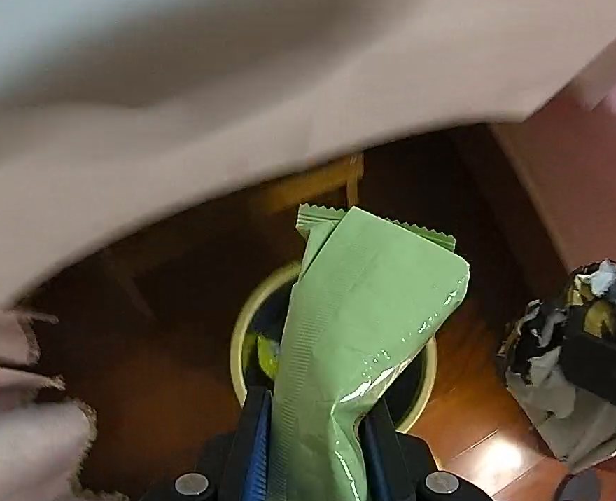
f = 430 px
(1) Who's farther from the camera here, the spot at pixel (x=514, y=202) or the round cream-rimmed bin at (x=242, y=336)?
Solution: The spot at pixel (x=514, y=202).
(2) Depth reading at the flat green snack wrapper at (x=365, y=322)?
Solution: 10.6 centimeters.
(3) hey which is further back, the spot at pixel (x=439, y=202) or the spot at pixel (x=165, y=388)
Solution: The spot at pixel (x=439, y=202).
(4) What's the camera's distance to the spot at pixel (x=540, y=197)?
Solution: 52.5 centimeters.
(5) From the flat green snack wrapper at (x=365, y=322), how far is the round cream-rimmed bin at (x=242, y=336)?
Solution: 38.6 centimeters.
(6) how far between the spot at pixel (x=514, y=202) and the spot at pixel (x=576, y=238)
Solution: 14.7 centimeters.
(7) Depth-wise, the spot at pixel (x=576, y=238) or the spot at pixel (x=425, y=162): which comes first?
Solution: The spot at pixel (x=576, y=238).
